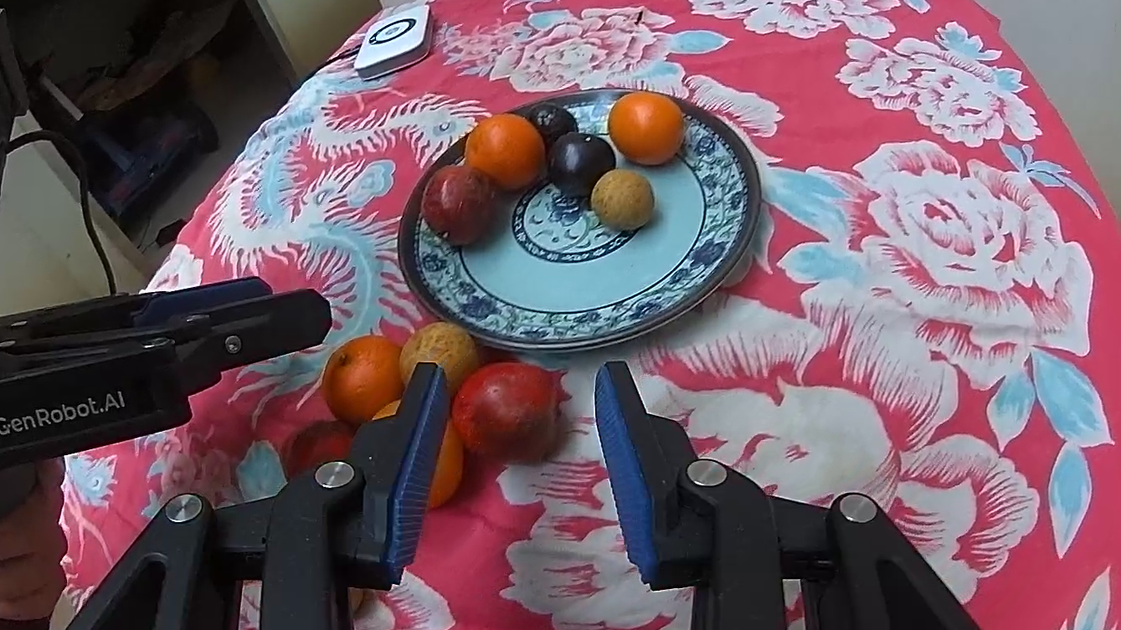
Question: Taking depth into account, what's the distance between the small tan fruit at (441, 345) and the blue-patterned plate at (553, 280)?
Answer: about 0.055 m

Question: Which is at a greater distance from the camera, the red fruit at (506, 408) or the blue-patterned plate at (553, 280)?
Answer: the blue-patterned plate

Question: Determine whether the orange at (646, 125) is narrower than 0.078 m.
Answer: yep

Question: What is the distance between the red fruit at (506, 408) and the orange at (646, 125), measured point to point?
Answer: about 0.126 m

